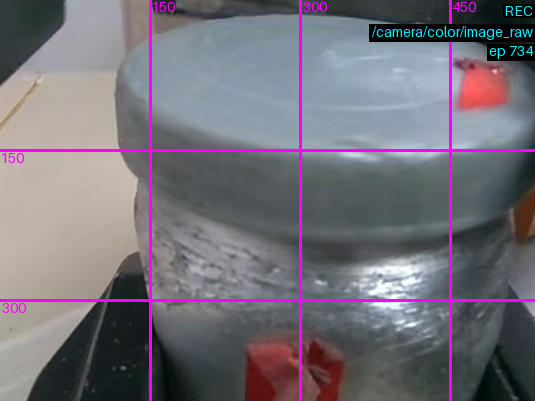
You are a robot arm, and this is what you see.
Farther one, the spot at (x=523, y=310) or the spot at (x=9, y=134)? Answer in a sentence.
Between the spot at (x=9, y=134) and the spot at (x=523, y=310), the one that lies farther from the camera is the spot at (x=9, y=134).
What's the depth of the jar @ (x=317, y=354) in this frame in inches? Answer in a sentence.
Relative to the camera, the jar @ (x=317, y=354) sits at a depth of 2 inches.
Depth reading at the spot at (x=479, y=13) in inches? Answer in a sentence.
The distance from the camera to the spot at (x=479, y=13) is 3 inches.
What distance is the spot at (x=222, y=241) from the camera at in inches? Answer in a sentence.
In this image, the depth of the spot at (x=222, y=241) is roughly 2 inches.
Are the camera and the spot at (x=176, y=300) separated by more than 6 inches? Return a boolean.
false
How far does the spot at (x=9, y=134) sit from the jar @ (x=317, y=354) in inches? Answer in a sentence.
The 3D distance between the jar @ (x=317, y=354) and the spot at (x=9, y=134) comes to 20 inches.
